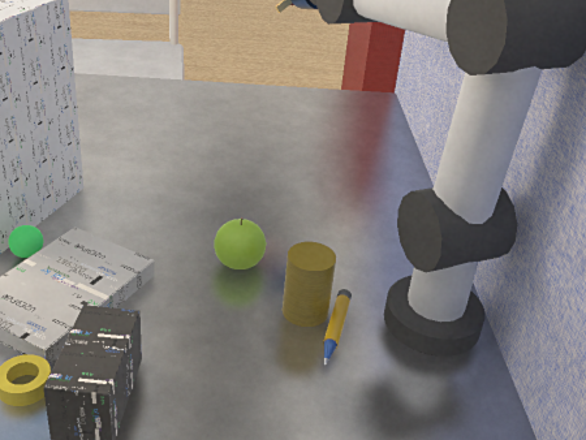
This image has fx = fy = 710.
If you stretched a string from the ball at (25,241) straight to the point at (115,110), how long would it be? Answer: 46.9 cm
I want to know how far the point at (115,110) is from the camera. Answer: 132.0 cm
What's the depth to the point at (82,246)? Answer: 92.8 cm
